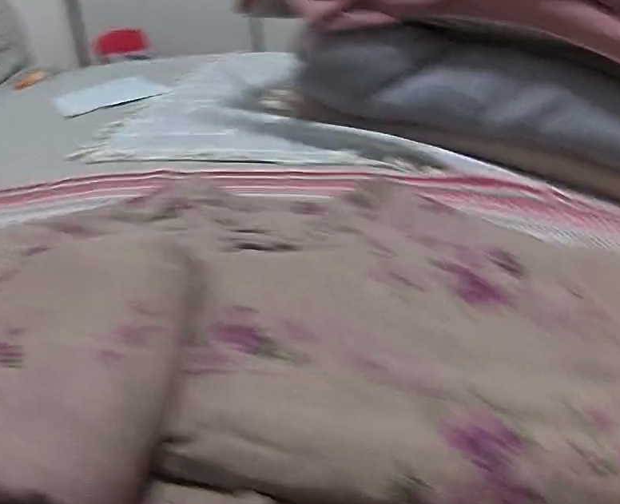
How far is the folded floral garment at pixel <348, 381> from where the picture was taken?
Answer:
21.0 centimeters.
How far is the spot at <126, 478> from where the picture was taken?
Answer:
17.0 centimeters.
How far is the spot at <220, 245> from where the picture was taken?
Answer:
34.5 centimeters.
